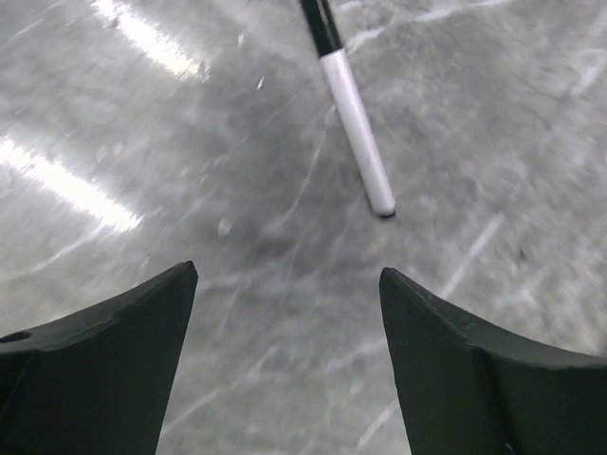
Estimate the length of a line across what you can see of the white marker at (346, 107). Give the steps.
Actual size: about 1.3 cm
Edges: (338, 111), (362, 102)
Apparent size = sqrt((362 - 338)^2 + (111 - 102)^2) = 26 px
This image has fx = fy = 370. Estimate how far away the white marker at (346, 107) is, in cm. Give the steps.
Depth = focal length * actual size / apparent size = 370 * 1.3 / 26 = 18.5 cm
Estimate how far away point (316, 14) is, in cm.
17.1
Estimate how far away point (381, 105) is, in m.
0.195
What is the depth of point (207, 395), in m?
0.233
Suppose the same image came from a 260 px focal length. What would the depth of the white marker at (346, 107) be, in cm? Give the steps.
Depth = focal length * actual size / apparent size = 260 * 1.3 / 26 = 13.0 cm
